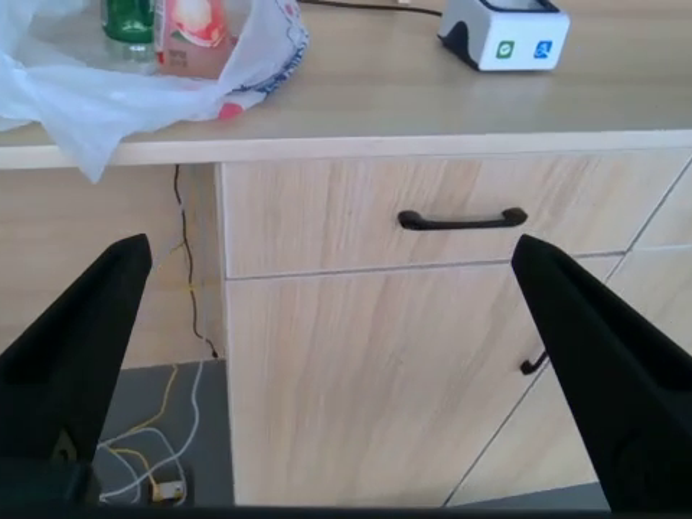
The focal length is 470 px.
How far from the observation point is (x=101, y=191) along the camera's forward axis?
0.87m

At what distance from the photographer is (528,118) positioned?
453mm

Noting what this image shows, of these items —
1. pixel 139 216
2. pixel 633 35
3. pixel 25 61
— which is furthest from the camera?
pixel 139 216

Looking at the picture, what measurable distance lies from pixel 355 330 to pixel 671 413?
486 mm

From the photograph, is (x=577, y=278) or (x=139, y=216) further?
(x=139, y=216)

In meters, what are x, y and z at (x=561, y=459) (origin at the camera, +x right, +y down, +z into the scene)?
(0.438, 0.410, 1.007)

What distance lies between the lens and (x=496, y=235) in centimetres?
50.8

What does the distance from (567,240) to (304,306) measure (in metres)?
0.29

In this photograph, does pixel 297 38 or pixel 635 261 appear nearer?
pixel 297 38

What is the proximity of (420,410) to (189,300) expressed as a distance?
62.3 centimetres

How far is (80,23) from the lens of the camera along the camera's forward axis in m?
0.43

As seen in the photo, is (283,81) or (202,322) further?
(202,322)

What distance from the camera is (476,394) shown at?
28.93 inches

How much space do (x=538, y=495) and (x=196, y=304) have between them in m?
0.91

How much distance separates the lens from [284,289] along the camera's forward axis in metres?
0.49

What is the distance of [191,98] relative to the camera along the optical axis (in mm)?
350

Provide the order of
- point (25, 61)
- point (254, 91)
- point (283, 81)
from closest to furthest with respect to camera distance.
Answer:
point (25, 61) < point (254, 91) < point (283, 81)

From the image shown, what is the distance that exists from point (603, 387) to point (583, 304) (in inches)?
0.71

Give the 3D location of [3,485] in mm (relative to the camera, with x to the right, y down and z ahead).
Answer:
(-45, 30, 58)

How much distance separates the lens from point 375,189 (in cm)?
43.1

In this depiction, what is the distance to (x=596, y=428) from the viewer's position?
10.2 cm

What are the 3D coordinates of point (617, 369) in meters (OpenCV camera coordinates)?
(0.051, 0.021, 0.095)

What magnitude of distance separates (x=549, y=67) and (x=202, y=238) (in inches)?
27.92
